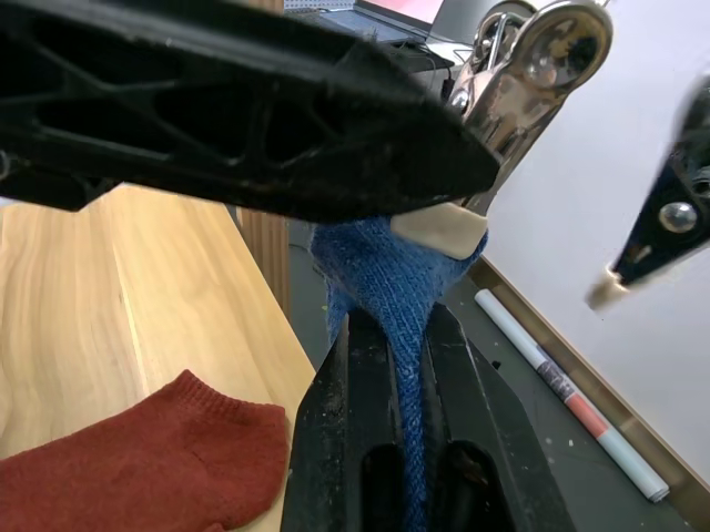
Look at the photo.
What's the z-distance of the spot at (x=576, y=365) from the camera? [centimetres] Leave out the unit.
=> 108.3
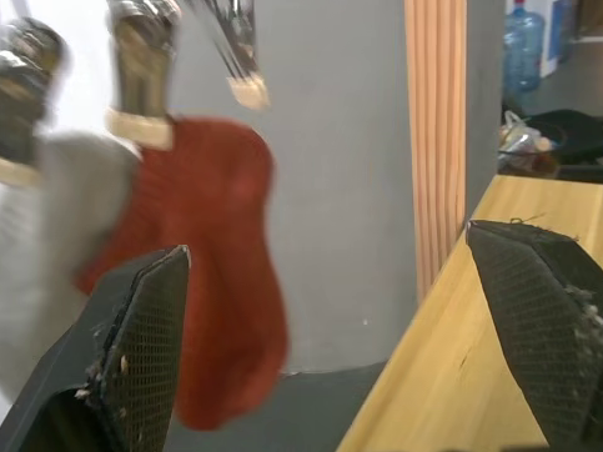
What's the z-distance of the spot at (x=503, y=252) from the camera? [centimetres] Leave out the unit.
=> 9.2
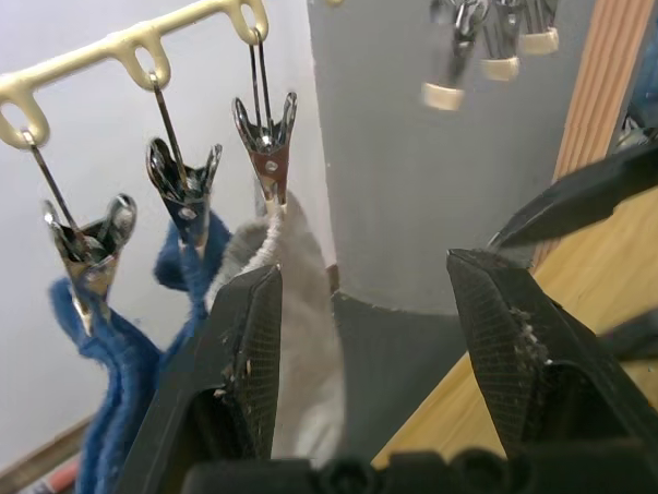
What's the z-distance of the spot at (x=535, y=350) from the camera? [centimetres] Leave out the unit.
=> 6.5
